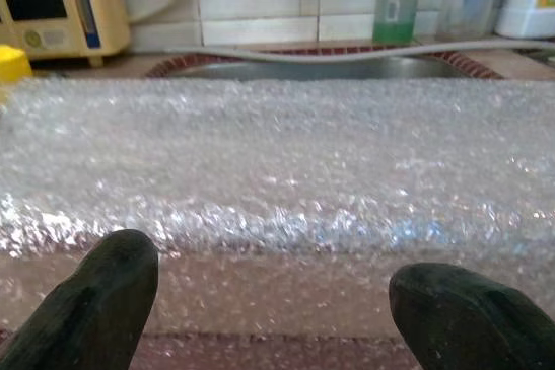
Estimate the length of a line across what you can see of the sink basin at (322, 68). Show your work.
Physical span ≈ 39.2 cm
Edges: (169, 72), (452, 66)
Apparent span = √((452 − 169)² + (72 − 66)²) = 283 px
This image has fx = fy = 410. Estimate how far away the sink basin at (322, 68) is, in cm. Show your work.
Depth = focal length × physical span ÷ apparent span = 410 × 39.2 ÷ 283 = 56.8 cm
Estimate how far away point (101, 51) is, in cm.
54.8
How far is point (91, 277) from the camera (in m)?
0.079
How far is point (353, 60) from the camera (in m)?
0.598
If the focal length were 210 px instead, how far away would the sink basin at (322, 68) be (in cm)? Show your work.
Depth = focal length × physical span ÷ apparent span = 210 × 39.2 ÷ 283 = 29.1 cm
